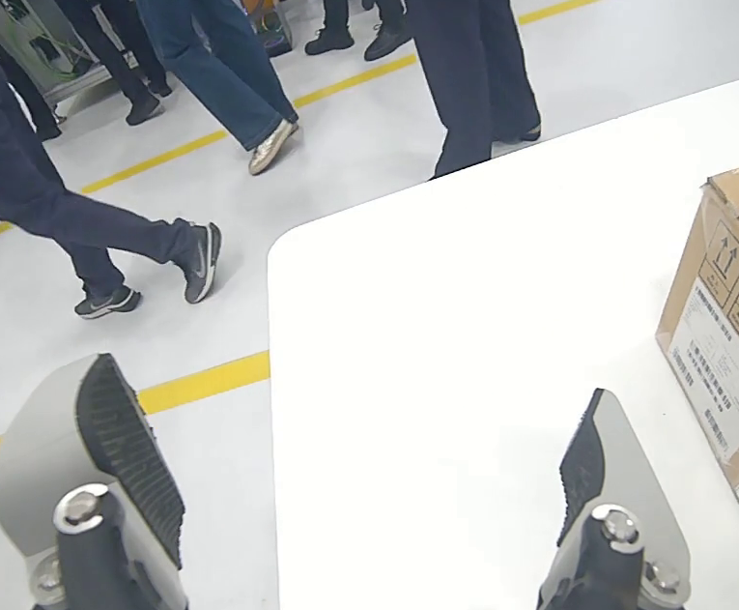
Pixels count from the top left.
the spot at x=422, y=568 depth from viewpoint (millimetres): 332
nearer item, the spot at x=69, y=477 vs the spot at x=183, y=270: spot at x=69, y=477
the spot at x=70, y=187 or the spot at x=471, y=303 farther away: spot at x=70, y=187
lens-to-spot at x=492, y=65 distance (millimetres): 1469
distance camera to the spot at x=240, y=531 (millimetres): 1002
Distance (the spot at x=183, y=270, the spot at x=69, y=477) (millimetres): 1577
